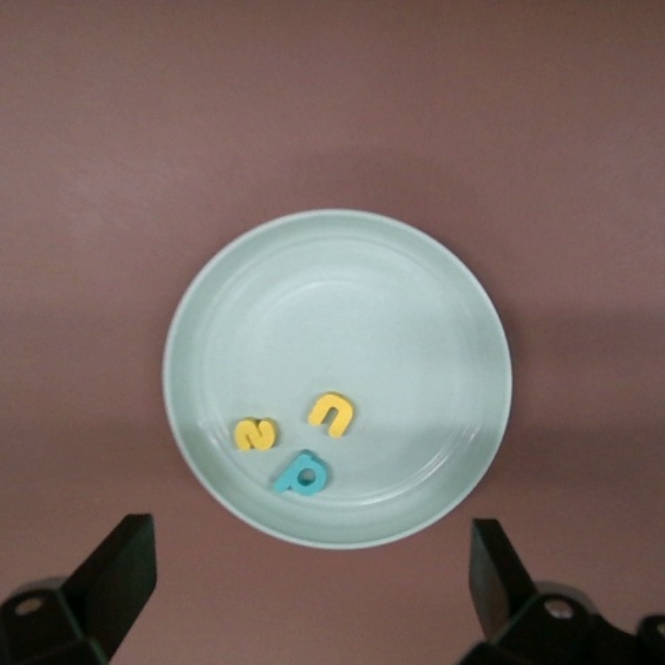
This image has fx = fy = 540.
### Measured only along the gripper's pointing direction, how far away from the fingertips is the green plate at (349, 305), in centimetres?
Around 16.4 centimetres to go.

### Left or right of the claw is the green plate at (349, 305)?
Right for the green plate at (349, 305).

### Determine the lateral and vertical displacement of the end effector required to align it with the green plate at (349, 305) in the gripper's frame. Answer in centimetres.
It's 1.1 centimetres to the right and 5.9 centimetres up.

